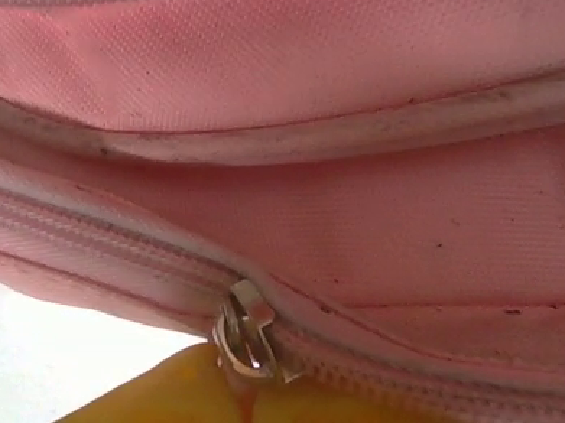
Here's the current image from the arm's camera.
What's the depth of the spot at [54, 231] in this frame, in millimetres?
91 millimetres
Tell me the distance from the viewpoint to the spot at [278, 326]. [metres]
0.082 metres
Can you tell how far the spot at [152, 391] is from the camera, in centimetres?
7.5 centimetres
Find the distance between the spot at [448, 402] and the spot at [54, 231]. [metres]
0.064 metres
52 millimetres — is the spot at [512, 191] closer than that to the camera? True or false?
false
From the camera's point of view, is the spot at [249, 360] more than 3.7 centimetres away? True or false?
true
